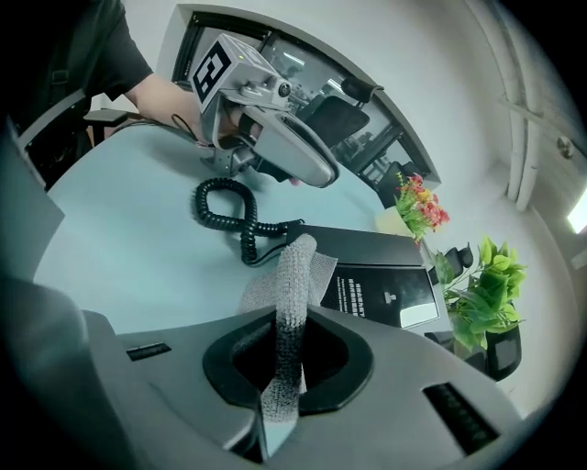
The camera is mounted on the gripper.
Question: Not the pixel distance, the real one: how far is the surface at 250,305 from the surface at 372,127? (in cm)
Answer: 236.3 centimeters.

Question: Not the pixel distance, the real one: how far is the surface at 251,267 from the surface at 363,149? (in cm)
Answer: 237.1 centimeters.

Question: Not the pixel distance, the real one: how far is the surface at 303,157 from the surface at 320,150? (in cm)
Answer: 4.3 centimeters.

